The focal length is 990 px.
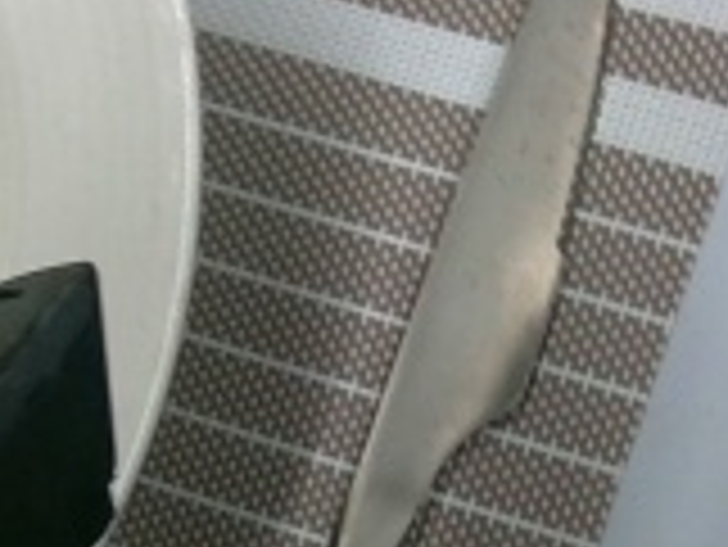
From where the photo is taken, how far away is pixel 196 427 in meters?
0.165

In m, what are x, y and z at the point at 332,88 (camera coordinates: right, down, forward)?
(-0.005, -0.031, 0.168)

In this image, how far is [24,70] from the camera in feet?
0.510

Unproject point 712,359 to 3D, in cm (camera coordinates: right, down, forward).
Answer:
(5.6, 1.4, 15.7)

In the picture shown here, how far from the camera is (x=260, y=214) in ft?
0.549

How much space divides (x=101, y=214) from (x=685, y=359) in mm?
94

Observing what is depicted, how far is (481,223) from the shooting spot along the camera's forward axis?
0.534ft

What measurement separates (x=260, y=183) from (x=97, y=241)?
33mm

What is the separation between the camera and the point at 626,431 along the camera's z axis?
158 mm

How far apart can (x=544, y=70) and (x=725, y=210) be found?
0.122 feet

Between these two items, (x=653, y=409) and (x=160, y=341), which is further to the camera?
(x=653, y=409)

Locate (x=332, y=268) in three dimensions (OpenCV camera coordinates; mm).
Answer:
(-5, 0, 165)

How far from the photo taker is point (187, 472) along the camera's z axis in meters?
0.164

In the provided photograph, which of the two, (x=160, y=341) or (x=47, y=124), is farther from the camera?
(x=47, y=124)

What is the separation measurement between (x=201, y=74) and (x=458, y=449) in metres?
0.077

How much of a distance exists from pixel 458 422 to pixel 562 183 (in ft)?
0.140

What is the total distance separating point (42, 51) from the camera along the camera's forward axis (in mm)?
152

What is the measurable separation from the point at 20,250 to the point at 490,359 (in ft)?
0.254

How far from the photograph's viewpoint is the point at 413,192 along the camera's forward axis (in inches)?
6.50

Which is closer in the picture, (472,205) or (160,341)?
(160,341)

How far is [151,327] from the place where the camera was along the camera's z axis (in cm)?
13.3
